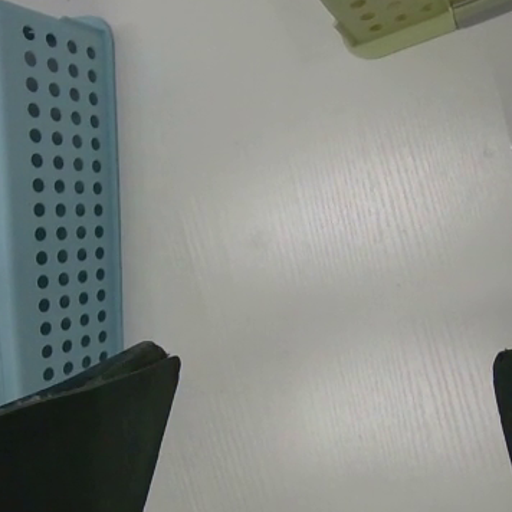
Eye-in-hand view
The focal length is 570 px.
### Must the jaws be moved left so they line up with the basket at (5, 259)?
Yes

